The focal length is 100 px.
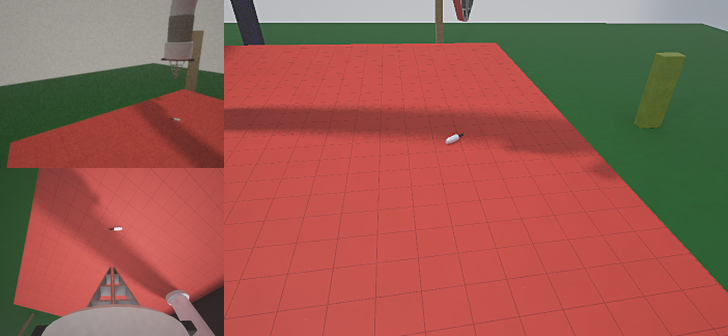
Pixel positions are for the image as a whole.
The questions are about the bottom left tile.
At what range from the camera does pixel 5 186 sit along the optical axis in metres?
0.845

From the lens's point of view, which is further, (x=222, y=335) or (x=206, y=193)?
(x=222, y=335)

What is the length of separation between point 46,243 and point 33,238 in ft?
0.119

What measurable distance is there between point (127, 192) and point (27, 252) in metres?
0.339

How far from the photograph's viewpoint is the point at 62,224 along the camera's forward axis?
0.256 meters

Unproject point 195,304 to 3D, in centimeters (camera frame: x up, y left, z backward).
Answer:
(-24.2, -38.8, -44.3)

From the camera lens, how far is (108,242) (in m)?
0.286

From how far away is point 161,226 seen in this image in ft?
0.866

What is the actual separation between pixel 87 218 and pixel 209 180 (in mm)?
292

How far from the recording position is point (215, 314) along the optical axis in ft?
1.234

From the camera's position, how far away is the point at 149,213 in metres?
0.246

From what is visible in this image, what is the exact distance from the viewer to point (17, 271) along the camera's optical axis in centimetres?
135.1

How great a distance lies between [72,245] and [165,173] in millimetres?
287

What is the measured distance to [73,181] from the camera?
8.23 inches

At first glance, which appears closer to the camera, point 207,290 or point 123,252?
point 123,252

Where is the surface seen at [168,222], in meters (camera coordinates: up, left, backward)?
(0.079, -0.154, -0.259)

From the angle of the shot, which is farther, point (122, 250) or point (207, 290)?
point (207, 290)

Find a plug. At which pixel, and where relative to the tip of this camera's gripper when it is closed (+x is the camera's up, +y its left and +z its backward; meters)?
(116, 228), offset (0.085, -0.012, -0.135)
